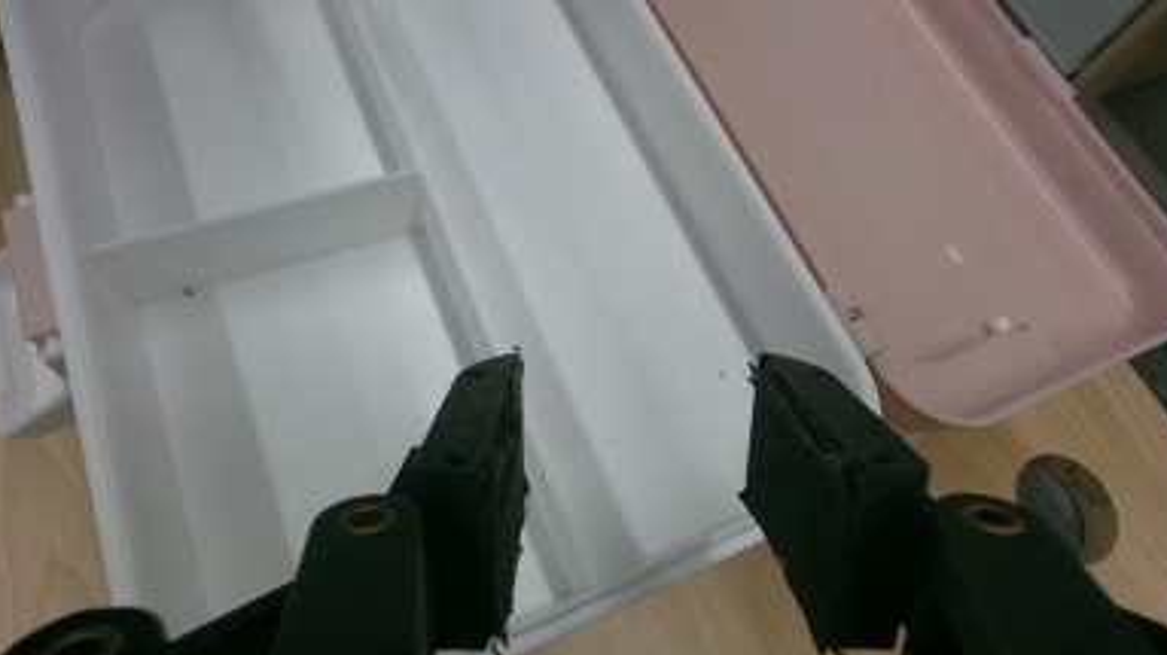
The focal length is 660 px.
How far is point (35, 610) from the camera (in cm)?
21.9
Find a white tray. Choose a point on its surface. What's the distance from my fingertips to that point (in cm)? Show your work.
Where the fingertips would meet: at (636, 403), depth: about 11.2 cm
White tray: at (376, 190), depth: about 16.1 cm
Ahead = object depth - fingertip depth = 16.1 - 11.2 = 4.9 cm
Right of the fingertips: about -5.9 cm
Down from the fingertips: about -4.9 cm
Distance = sqrt(ahead^2 + right^2 + down^2) = sqrt(4.9^2 + (-5.9)^2 + (-4.9)^2) = 9.1 cm
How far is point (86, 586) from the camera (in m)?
0.223
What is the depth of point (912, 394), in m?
0.178
